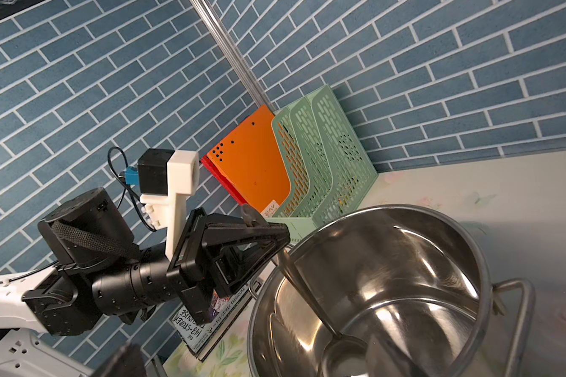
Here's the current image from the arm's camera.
Find: distance between gripper tips and the pot at column 408, row 259. (in centimetres) Just the number.
Answer: 38.1
